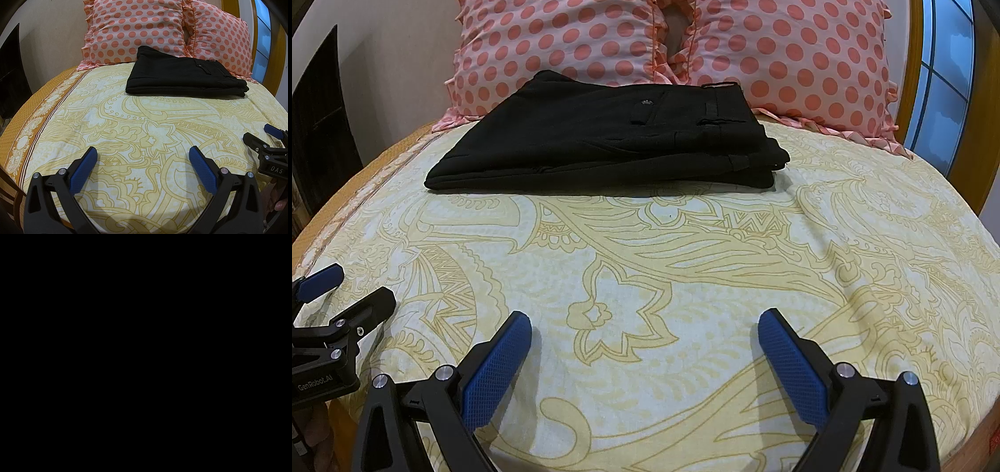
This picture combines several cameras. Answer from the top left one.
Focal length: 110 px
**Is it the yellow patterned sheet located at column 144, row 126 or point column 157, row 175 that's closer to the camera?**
Looks like point column 157, row 175.

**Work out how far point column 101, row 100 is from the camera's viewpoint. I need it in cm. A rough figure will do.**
The camera is 19 centimetres from point column 101, row 100.

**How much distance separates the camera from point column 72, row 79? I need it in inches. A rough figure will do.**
Roughly 12 inches from the viewpoint.

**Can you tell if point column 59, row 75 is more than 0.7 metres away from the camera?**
No.

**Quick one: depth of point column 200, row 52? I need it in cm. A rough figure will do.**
Point column 200, row 52 sits about 38 centimetres away.

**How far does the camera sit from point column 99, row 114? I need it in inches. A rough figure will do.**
Somewhere near 6 inches.

